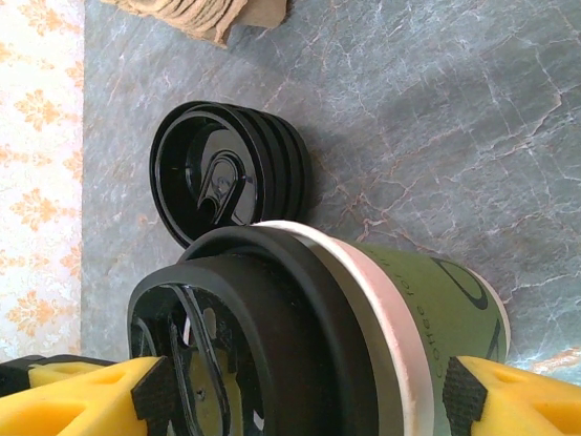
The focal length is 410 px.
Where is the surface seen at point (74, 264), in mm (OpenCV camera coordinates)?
(-314, 68, 607)

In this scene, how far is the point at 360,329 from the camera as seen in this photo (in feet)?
0.295

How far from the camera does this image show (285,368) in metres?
0.085

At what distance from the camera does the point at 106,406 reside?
0.069 meters

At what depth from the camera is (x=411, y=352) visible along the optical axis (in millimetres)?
90

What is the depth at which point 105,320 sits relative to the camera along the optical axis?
47.2cm

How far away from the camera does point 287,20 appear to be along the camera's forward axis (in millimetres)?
279

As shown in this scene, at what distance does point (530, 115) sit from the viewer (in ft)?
0.552

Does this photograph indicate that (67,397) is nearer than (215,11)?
Yes

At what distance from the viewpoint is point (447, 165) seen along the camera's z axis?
0.193 metres

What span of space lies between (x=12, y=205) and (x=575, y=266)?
63.5cm

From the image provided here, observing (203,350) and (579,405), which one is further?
(203,350)

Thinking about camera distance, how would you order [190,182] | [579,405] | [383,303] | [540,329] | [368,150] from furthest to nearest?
[190,182], [368,150], [540,329], [383,303], [579,405]

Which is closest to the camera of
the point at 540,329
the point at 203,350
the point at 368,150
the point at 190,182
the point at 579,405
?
the point at 579,405

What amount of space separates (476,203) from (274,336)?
5.25 inches

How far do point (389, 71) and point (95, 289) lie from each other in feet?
1.406

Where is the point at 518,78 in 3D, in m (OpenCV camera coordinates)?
(0.099, -0.060, 0.172)

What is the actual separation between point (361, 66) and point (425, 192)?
8.4cm

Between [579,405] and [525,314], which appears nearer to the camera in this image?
[579,405]

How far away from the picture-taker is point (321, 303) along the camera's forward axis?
0.297 ft

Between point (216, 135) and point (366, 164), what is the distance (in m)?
0.090

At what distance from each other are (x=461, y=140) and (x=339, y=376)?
5.63 inches

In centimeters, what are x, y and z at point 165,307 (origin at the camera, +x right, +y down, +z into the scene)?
(-3.6, 2.5, 11.8)
